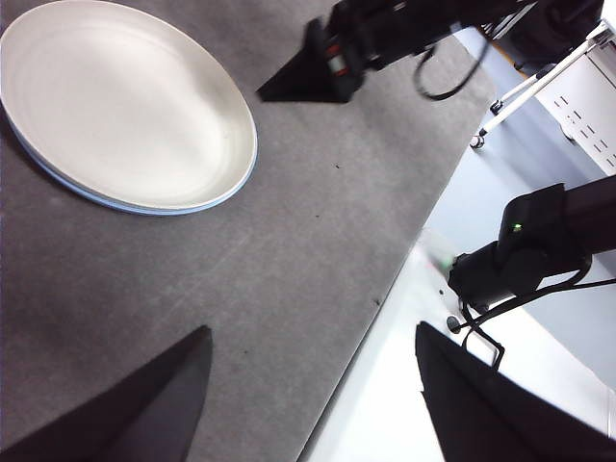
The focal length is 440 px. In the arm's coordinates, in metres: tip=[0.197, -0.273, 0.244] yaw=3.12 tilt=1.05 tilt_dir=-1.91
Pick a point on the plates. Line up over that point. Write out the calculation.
Plates: at (126, 106)
Spot straight below the gripper: (159, 452)
Gap right in the picture ≈ -0.084 m
Gap up in the picture ≈ 0.258 m
Picture right, in the arm's axes = (cos(yaw), sin(yaw)) = (cos(3.12), sin(3.12)) = (-1.000, 0.022)
Picture up, in the arm's axes = (-sin(yaw), cos(yaw)) = (-0.022, -1.000)
Move = gap right * picture right + gap up * picture up = -0.084 * (-1.000, 0.022) + 0.258 * (-0.022, -1.000) = (0.078, -0.260) m
Goal = tip + move = (0.197, -0.273) + (0.078, -0.260) = (0.275, -0.533) m
Length of the move = sqrt(0.078^2 + (-0.260)^2) = 0.271 m
Already lined up (within 0.02 m)? 0.271 >= 0.02, so no
